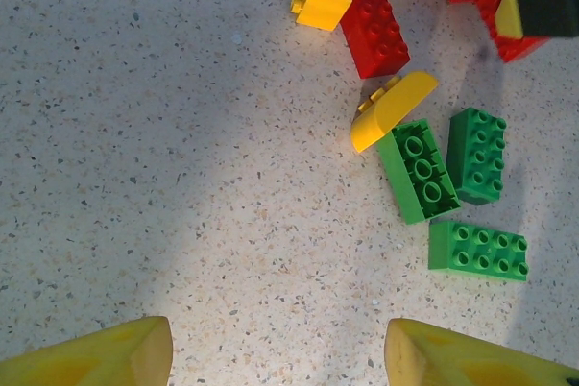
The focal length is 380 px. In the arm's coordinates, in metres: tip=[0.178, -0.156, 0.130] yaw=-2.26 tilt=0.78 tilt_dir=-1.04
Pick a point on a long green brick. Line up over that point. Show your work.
Long green brick: pixel (476, 144)
Going straight down, the gripper lands at: (209, 316)
Offset right in the picture ≈ 0.179 m
Offset up in the picture ≈ 0.113 m
Picture right, in the arm's axes = (cos(yaw), sin(yaw)) = (cos(-2.26), sin(-2.26)) = (-0.636, -0.772)
Picture up, in the arm's axes = (-sin(yaw), cos(yaw)) = (0.772, -0.636)
Move = offset right * picture right + offset up * picture up = 0.179 * (-0.636, -0.772) + 0.113 * (0.772, -0.636) = (-0.027, -0.210) m
New position = tip + move = (0.178, -0.156) + (-0.027, -0.210) = (0.151, -0.366) m
Length of the move = sqrt((-0.027)^2 + (-0.210)^2) = 0.212 m
Lined up already (within 0.02 m)? 0.212 >= 0.02, so no
